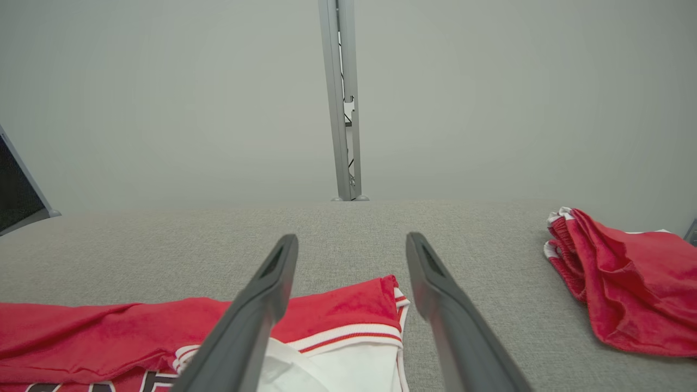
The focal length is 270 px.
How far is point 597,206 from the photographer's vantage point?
69.3cm

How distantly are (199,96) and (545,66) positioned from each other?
0.804m

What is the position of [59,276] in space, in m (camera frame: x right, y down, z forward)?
(-0.359, 0.073, 0.323)

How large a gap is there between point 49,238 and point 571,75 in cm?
105.6

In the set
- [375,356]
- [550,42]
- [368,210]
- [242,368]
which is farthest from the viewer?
[550,42]

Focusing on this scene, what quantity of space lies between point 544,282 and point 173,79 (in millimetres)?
835

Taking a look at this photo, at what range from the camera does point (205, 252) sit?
33.8cm

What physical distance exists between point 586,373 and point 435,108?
1.923ft

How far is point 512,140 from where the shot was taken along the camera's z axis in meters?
0.647

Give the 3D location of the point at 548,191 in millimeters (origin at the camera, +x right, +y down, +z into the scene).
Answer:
(524, -68, 695)

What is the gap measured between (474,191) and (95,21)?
1.019 metres

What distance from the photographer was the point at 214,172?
0.758 metres

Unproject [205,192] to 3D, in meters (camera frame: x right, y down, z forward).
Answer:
(-0.419, -0.075, 0.789)

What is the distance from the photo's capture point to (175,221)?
43.3cm

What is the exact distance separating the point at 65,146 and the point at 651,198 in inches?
63.98

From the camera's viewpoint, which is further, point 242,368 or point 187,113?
point 187,113

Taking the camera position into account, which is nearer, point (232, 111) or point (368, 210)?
point (368, 210)

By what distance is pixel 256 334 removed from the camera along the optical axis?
71mm

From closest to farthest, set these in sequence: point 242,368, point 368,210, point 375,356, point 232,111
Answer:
point 242,368 → point 375,356 → point 368,210 → point 232,111

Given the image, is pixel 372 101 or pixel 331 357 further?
pixel 372 101

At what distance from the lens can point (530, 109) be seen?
610 millimetres

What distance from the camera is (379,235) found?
0.344 m

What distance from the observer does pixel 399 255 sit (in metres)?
0.304
